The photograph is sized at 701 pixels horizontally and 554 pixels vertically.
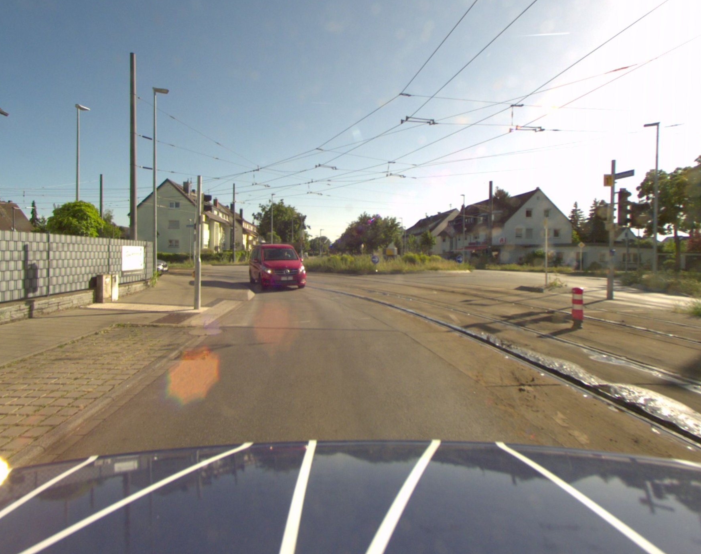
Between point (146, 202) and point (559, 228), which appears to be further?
point (559, 228)

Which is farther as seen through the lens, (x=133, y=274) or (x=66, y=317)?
(x=133, y=274)

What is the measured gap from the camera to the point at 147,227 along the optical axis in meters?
49.5

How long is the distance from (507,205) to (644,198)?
16.6 meters

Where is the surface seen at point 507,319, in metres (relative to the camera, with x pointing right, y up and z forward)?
(3.78, -1.01, 9.56)

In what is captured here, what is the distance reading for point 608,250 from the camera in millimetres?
49151

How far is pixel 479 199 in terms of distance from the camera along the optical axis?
73.1 m

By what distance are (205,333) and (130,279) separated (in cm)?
588

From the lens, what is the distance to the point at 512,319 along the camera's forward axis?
951 cm

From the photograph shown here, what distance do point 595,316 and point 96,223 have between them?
58.0ft

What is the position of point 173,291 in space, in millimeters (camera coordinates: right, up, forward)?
(-6654, -526, 13022)

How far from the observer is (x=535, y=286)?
58.7 ft

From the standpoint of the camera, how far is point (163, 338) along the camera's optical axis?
701 cm

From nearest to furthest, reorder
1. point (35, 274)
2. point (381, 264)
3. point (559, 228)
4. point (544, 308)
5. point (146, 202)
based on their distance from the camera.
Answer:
point (35, 274) → point (544, 308) → point (381, 264) → point (146, 202) → point (559, 228)

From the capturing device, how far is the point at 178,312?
9567 mm

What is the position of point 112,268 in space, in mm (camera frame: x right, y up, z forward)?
(-7336, 238, 10455)

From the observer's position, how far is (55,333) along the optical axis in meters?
6.66

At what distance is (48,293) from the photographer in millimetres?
7795

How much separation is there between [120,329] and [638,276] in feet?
78.1

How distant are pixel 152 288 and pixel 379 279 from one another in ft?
39.5

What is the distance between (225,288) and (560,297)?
1240 centimetres

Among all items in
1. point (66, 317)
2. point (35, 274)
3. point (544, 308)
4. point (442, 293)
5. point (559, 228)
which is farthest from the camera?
point (559, 228)

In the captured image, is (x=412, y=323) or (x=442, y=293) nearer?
(x=412, y=323)
